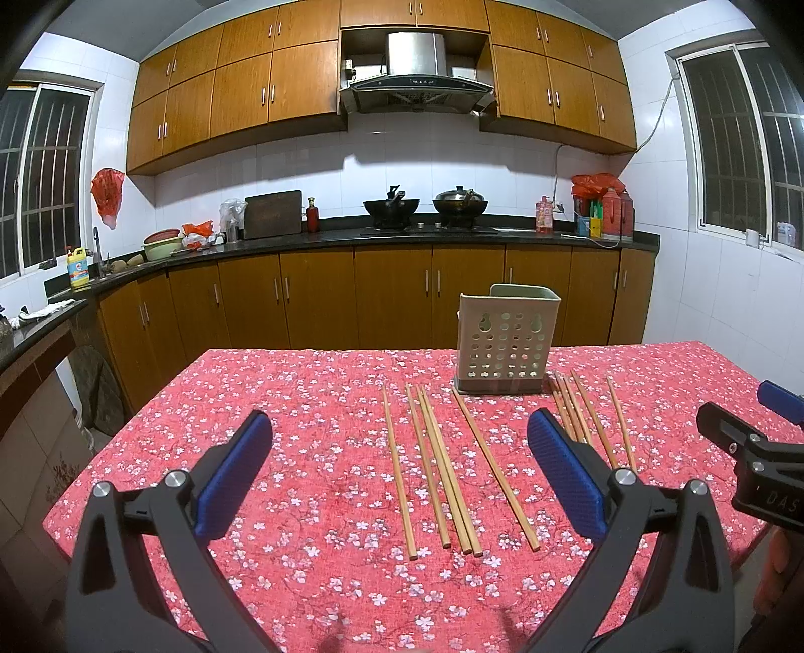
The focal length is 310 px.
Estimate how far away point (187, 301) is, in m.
1.44
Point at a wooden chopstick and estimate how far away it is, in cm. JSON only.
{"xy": [531, 538], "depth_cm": 19.3}
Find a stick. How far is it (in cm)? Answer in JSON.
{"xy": [392, 440], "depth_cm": 32.7}
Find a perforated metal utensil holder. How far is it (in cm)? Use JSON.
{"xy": [506, 327], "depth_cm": 37.2}
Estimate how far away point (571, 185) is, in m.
1.83
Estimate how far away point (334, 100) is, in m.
1.30
